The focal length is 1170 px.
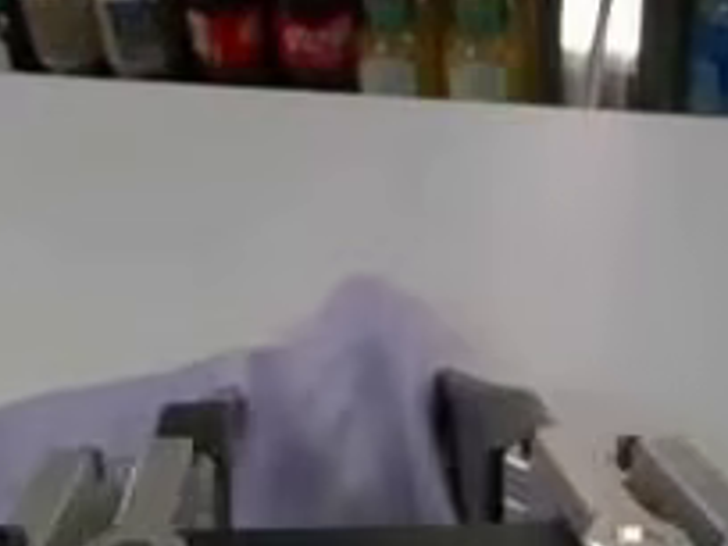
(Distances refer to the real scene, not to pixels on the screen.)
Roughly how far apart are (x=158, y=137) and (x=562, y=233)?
4.43 inches

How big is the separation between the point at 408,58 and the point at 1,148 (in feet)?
1.932

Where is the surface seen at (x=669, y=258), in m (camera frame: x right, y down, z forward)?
(0.063, -0.003, 0.245)

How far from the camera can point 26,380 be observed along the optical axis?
0.240 meters

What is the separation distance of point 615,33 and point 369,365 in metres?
0.540

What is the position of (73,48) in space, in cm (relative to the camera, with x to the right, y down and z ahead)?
(-24.2, -18.7, 94.9)

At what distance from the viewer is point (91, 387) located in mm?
237

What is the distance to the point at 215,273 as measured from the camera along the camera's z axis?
0.258 meters

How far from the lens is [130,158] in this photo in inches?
11.79

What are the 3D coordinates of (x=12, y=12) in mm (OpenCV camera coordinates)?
(-301, -222, 970)

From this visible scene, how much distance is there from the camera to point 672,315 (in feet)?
0.765

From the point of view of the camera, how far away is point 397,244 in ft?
0.844

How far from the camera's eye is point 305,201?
273 mm

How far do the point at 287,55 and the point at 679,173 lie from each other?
2.140 ft

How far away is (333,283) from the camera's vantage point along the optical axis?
0.821 ft

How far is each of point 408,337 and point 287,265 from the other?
0.038 m

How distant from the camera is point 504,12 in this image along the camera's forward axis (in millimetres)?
844
